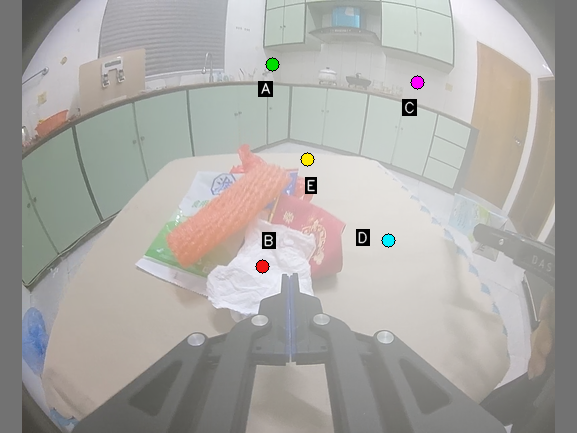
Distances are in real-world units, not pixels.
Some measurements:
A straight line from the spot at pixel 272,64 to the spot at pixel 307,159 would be 2.76 metres long.
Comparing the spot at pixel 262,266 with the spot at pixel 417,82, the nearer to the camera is the spot at pixel 262,266.
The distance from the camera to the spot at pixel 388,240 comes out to 0.25 metres.
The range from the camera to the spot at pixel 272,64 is 2.20 metres.
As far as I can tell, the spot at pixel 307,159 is 0.46 metres from the camera.
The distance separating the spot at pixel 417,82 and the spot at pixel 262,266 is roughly 2.69 metres.
